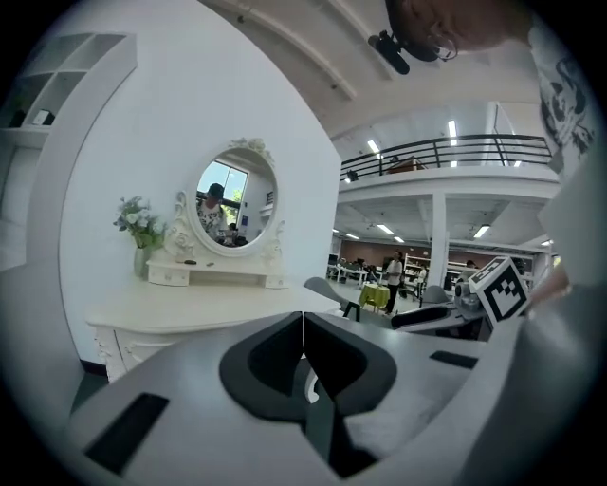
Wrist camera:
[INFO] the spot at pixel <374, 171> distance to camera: 2.84m
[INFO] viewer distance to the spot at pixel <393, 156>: 2.54m
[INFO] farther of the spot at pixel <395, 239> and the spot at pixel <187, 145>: the spot at pixel <395, 239>
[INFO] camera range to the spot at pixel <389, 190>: 2.44m
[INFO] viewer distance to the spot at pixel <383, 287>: 2.95m
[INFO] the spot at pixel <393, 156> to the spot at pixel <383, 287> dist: 2.92m
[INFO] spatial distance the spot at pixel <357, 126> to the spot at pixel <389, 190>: 2.23m
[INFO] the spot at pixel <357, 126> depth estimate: 3.10m
